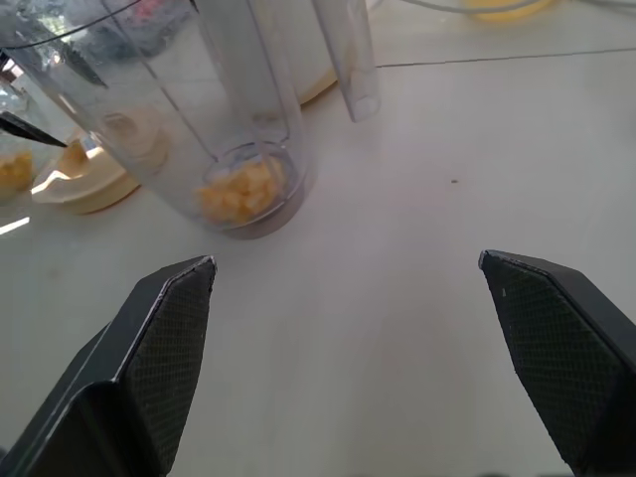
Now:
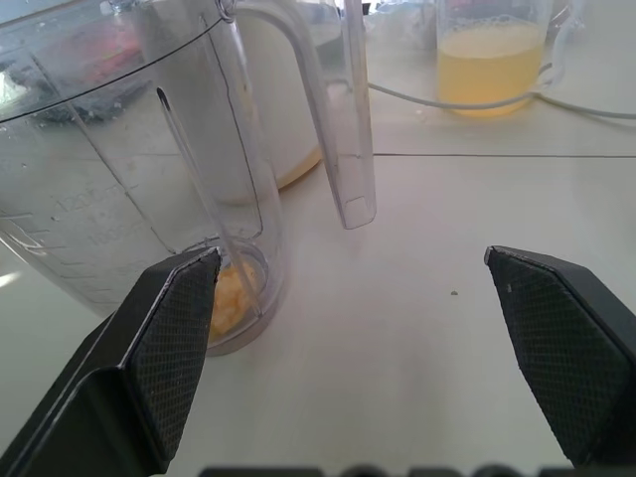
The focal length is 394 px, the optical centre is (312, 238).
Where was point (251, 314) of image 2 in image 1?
[279, 200]
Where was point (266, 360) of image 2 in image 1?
[291, 235]
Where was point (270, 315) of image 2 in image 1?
[295, 202]
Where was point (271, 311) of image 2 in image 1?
[296, 199]
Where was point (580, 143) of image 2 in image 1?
[601, 38]
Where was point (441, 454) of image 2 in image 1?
[419, 290]
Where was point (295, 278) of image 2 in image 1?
[316, 173]
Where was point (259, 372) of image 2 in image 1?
[285, 243]
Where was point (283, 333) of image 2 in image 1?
[305, 215]
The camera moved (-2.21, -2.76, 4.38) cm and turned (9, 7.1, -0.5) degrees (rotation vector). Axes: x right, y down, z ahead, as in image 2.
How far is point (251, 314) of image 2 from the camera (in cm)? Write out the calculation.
In image 1: (279, 200)
Lens distortion: small
Without the rotation = (279, 200) rotated by (-9, -7.1, 0.5) degrees = (229, 261)
Shift in y = 261 - 314 = -53 px
Pixels from centre = 261 - 238 = 23 px
Depth = (focal length · move down - pixels from centre · move ahead) / shift = (394 · (-2.76) - 23 · 4.38) / (-53) = (-1087.44 - 100.74) / (-53) = -1188.18 / (-53) = 22.4 cm
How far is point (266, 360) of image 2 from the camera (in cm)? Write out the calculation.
In image 1: (291, 235)
Lens distortion: small
Without the rotation = (291, 235) rotated by (-9, -7.1, 0.5) degrees = (241, 297)
Shift in y = 297 - 360 = -63 px
Pixels from centre = 297 - 238 = 59 px
Depth = (focal length · move down - pixels from centre · move ahead) / shift = (394 · (-2.76) - 59 · 4.38) / (-63) = (-1087.44 - 258.42) / (-63) = -1345.86 / (-63) = 21.4 cm
